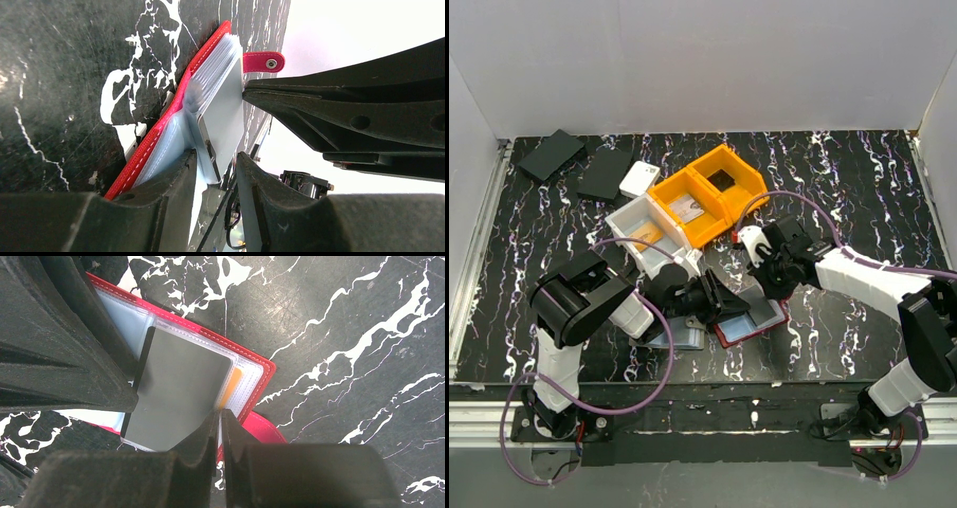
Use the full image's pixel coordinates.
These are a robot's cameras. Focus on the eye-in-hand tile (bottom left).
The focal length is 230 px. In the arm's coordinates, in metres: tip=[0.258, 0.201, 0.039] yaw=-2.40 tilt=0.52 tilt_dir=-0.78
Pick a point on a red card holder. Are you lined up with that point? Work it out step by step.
Red card holder: pixel (258, 368)
Going straight down, the gripper lands at: (220, 398)
Error right in the image ~ 0.025 m
Error up in the image ~ 0.027 m
Image right, in the arm's axes = (cos(yaw), sin(yaw)) = (cos(-2.40), sin(-2.40)) = (-0.737, -0.675)
Image up, in the arm's axes = (-sin(yaw), cos(yaw)) = (0.675, -0.737)
Move = error right * image right + error up * image up = 0.025 * (-0.737, -0.675) + 0.027 * (0.675, -0.737) = (0.000, -0.037) m
New position = tip + move = (0.258, 0.201) + (0.000, -0.037) = (0.258, 0.164) m
Distance to move = sqrt(0.000**2 + (-0.037)**2) = 0.037 m
Lined up (within 0.02 m)? 0.037 >= 0.02, so no
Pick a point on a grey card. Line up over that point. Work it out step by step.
Grey card: pixel (178, 387)
Going straight down, the gripper lands at: (220, 398)
Error right in the image ~ -0.026 m
Error up in the image ~ 0.019 m
Image right, in the arm's axes = (cos(yaw), sin(yaw)) = (cos(-2.40), sin(-2.40)) = (-0.737, -0.675)
Image up, in the arm's axes = (-sin(yaw), cos(yaw)) = (0.675, -0.737)
Move = error right * image right + error up * image up = -0.026 * (-0.737, -0.675) + 0.019 * (0.675, -0.737) = (0.032, 0.004) m
New position = tip + move = (0.258, 0.201) + (0.032, 0.004) = (0.290, 0.205) m
Distance to move = sqrt(0.032**2 + 0.004**2) = 0.032 m
Lined up to begin with (within 0.02 m)? 0.032 >= 0.02, so no
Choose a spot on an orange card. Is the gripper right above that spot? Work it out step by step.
Orange card: pixel (234, 384)
Going straight down, the gripper lands at: (220, 398)
Error right in the image ~ 0.010 m
Error up in the image ~ 0.018 m
Image right, in the arm's axes = (cos(yaw), sin(yaw)) = (cos(-2.40), sin(-2.40)) = (-0.737, -0.675)
Image up, in the arm's axes = (-sin(yaw), cos(yaw)) = (0.675, -0.737)
Move = error right * image right + error up * image up = 0.010 * (-0.737, -0.675) + 0.018 * (0.675, -0.737) = (0.005, -0.020) m
New position = tip + move = (0.258, 0.201) + (0.005, -0.020) = (0.263, 0.181) m
Distance to move = sqrt(0.005**2 + (-0.020)**2) = 0.021 m
Lined up (within 0.02 m)? 0.021 >= 0.02, so no
